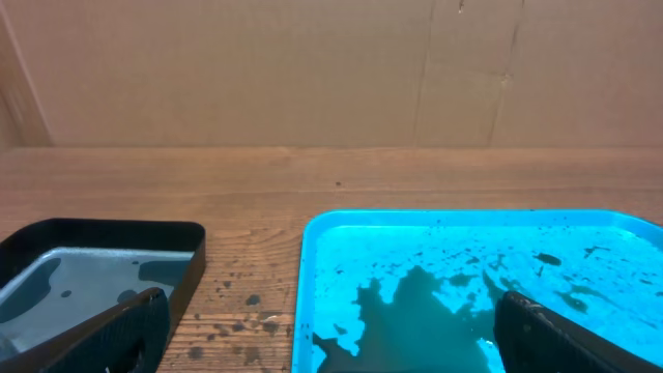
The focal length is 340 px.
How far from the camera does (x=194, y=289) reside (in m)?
0.31

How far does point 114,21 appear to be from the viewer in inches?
20.08

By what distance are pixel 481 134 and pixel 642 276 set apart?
0.33 meters

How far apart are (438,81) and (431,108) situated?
4.6 cm

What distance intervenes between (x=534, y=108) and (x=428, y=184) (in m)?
0.27

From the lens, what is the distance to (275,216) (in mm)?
424

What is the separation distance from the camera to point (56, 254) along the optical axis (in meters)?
0.35

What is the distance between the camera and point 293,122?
59.4 centimetres

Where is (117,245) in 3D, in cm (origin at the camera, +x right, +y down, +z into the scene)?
(-22.6, 6.0, 34.9)

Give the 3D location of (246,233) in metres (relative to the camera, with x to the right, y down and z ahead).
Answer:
(-0.101, 0.054, 0.392)

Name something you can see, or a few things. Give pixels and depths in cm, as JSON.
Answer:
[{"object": "brown cardboard wall", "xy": [332, 73], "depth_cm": 55.2}]

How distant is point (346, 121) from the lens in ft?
1.95

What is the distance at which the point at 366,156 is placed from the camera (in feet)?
1.90

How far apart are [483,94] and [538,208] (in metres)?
0.23

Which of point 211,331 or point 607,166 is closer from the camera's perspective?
point 211,331

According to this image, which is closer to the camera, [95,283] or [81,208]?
[95,283]

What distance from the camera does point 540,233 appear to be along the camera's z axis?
0.39m
